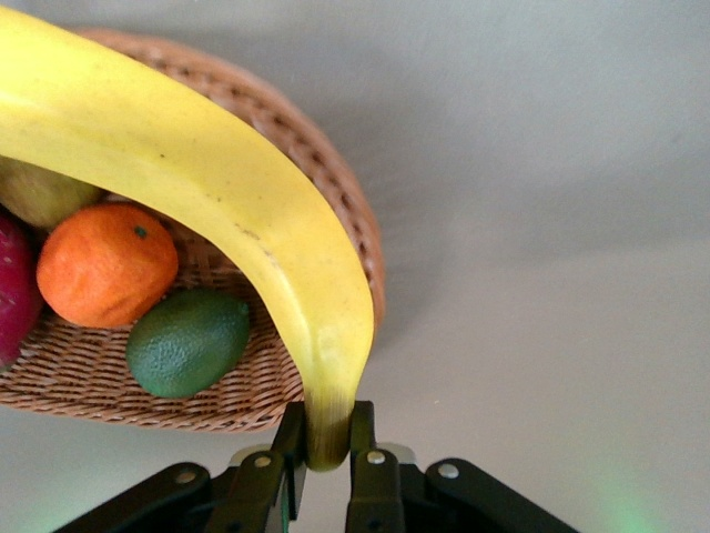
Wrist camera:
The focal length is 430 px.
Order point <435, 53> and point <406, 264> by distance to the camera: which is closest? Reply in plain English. Weighing point <435, 53> against point <406, 264> for camera distance, the nearer is point <435, 53>.
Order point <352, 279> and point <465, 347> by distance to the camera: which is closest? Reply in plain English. Weighing point <352, 279> against point <465, 347> for camera distance, the nearer is point <352, 279>.
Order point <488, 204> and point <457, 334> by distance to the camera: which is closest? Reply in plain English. Weighing point <488, 204> against point <457, 334> for camera distance, the nearer is point <488, 204>.
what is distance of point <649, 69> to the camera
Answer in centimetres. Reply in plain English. Along the camera's viewing axis, point <649, 69> is 23.6 cm out.
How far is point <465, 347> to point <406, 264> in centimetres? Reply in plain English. In the real scene, point <465, 347> and point <406, 264> are separated by 8.4 cm, point to point.
